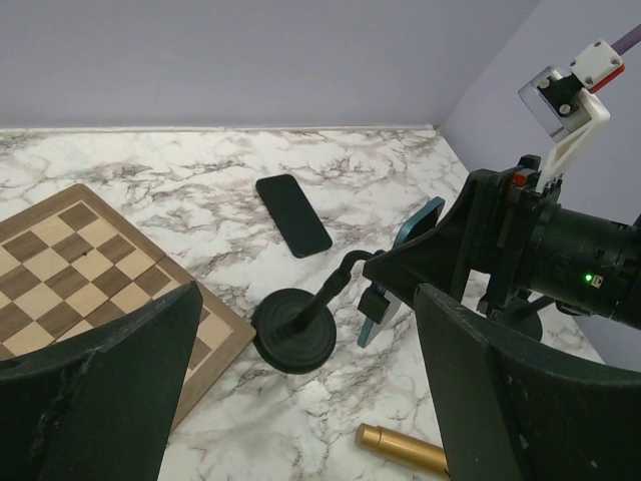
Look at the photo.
**Question:** How far must the end effector move forward until its tips are level with the phone at (408,236) (cm)?
**Answer:** 10.6cm.

**Question:** Left or right of the gripper: the phone at (408,236)?
**Answer:** Right.

